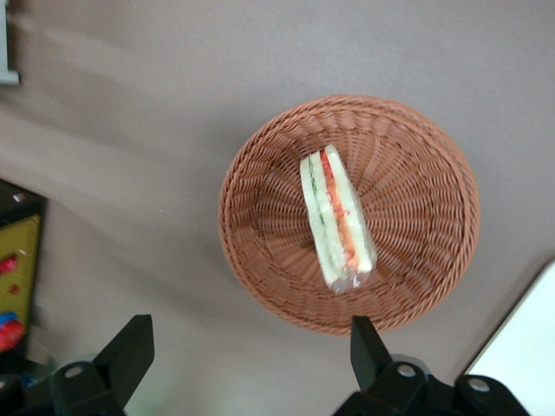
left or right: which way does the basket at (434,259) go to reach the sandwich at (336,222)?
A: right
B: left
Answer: B: left
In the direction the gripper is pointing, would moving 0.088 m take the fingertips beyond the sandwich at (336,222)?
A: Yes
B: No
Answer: B: No
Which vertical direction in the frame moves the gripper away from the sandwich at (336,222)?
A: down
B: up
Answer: A: down
